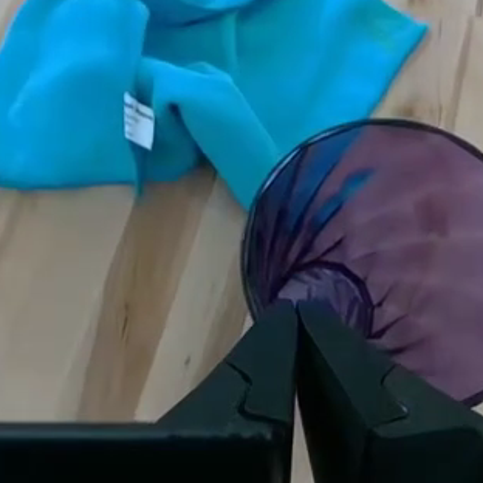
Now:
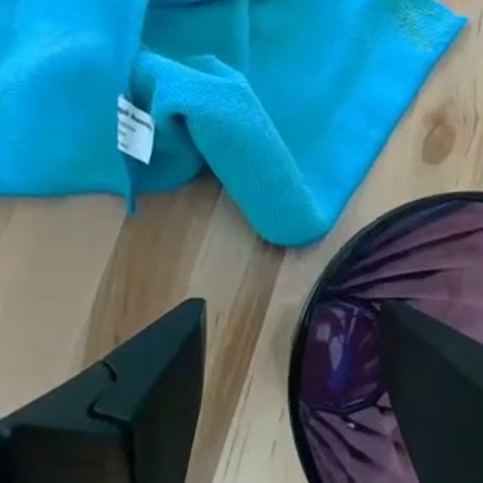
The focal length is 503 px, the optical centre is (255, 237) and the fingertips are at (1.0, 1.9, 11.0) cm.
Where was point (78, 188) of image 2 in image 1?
[93, 178]
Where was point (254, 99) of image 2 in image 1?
[237, 92]
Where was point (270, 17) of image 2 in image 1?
[255, 32]
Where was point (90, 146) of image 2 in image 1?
[102, 139]
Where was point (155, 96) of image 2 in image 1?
[154, 91]
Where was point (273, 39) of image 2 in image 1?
[258, 49]
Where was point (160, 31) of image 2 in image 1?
[161, 46]
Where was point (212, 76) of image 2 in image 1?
[202, 75]
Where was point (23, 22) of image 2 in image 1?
[47, 42]
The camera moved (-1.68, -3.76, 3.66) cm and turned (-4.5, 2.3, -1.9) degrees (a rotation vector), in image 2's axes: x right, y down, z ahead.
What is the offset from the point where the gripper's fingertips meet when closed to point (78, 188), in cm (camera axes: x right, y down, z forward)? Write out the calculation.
In image 1: (93, 178)
Lens distortion: small
Without the rotation = (93, 178) rotated by (4.5, -2.3, 1.9) degrees = (71, 131)
Disparity in y = 131 - 188 = -57 px
Pixels from centre = 131 - 237 = -106 px
Depth = (focal length * move down - pixels from centre * move ahead) / disparity = (503 * (-3.76) - (-106) * 3.66) / (-57) = (-1891.28 - (-387.96)) / (-57) = -1503.32 / (-57) = 26.4 cm
Right of the camera = (x - centre x) * depth / focal length = (78 - 255) * 26.4 / 503 = -9.3 cm
Down from the camera = (y - centre y) * depth / focal length = (188 - 237) * 26.4 / 503 = -2.6 cm
Offset = (right, down, depth) - fingertips = (-9.3, -2.6, 26.4) - (1.0, 1.9, 11.0) = (-10.3, -4.5, 15.4) cm
If I closed now, would that point be between the fingertips? no
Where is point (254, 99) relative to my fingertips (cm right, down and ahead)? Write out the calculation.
In image 1: (237, 92)
Lens distortion: small
Without the rotation = (237, 92) rotated by (4.5, -2.3, 1.9) degrees = (222, 47)
Disparity in y = 47 - 99 = -52 px
Pixels from centre = 47 - 237 = -190 px
Depth = (focal length * move down - pixels from centre * move ahead) / disparity = (503 * (-3.76) - (-190) * 3.66) / (-52) = (-1891.28 - (-695.4)) / (-52) = -1195.88 / (-52) = 23.0 cm
Right of the camera = (x - centre x) * depth / focal length = (254 - 255) * 23.0 / 503 = 0.0 cm
Down from the camera = (y - centre y) * depth / focal length = (99 - 237) * 23.0 / 503 = -6.3 cm
Offset = (right, down, depth) - fingertips = (0.0, -6.3, 23.0) - (1.0, 1.9, 11.0) = (-1.0, -8.2, 12.0) cm
If I closed now, would that point be between the fingertips? no
